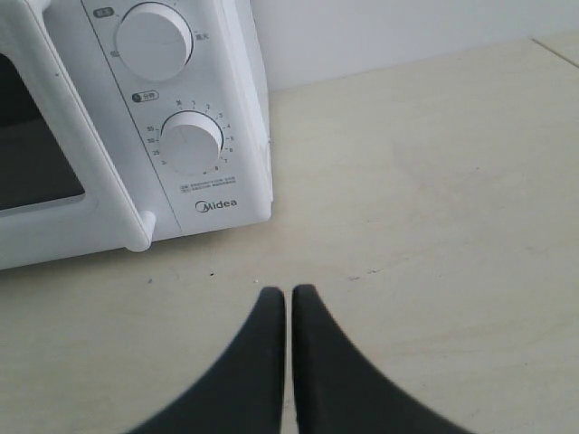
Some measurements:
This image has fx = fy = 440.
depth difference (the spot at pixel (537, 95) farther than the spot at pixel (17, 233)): 12.7 cm.
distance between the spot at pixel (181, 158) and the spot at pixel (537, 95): 41.3 cm.
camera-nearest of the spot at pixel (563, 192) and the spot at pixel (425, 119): The spot at pixel (563, 192).
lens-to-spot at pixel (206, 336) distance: 33.0 cm.
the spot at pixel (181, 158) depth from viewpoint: 33.3 cm.
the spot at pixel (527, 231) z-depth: 34.9 cm.
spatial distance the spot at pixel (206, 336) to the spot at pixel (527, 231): 25.8 cm.
